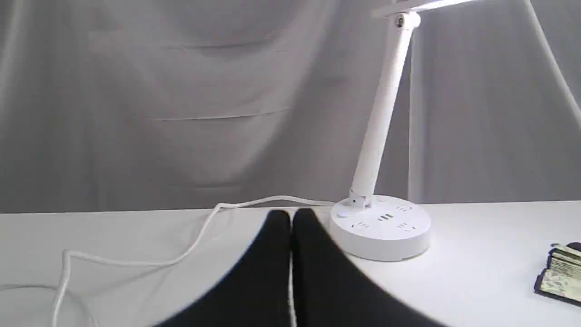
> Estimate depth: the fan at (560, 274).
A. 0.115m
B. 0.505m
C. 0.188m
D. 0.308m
B.
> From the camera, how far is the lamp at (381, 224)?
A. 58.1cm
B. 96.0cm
A.
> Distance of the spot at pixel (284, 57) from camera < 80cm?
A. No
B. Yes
A.
